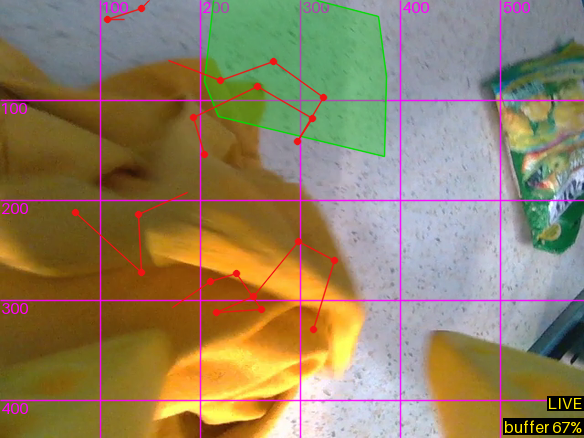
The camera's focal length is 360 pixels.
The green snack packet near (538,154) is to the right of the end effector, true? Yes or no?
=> yes
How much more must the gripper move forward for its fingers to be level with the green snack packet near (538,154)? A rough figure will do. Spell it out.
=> nine inches
